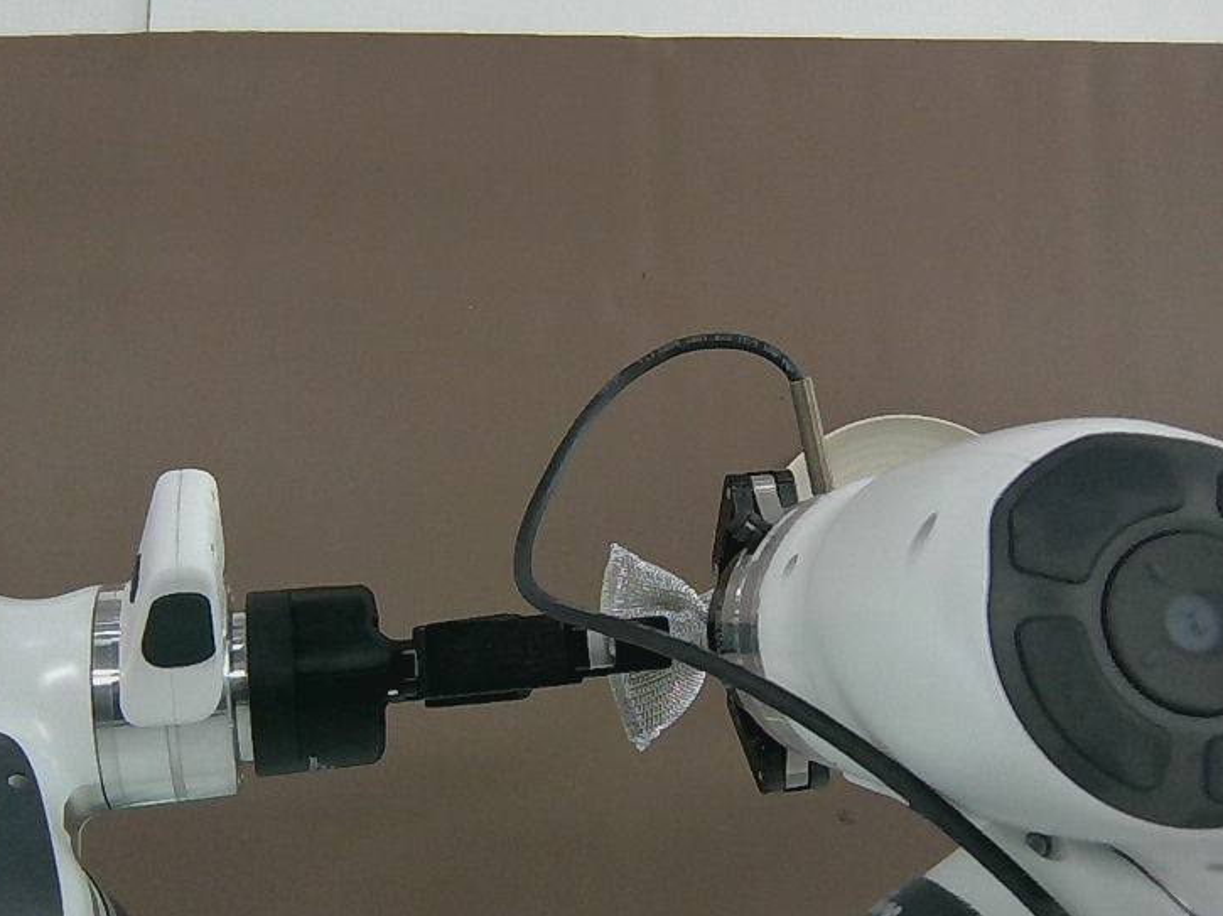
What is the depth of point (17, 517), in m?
0.851
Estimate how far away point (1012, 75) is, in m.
0.892
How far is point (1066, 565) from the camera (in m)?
0.201
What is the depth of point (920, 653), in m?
0.217
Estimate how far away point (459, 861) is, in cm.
83.5
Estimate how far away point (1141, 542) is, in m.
0.201
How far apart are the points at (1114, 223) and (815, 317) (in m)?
0.241
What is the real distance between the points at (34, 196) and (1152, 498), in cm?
90.7
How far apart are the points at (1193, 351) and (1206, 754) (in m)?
0.778
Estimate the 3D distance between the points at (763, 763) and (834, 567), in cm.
21.2
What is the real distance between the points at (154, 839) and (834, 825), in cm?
49.0
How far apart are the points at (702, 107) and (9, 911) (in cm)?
73.4
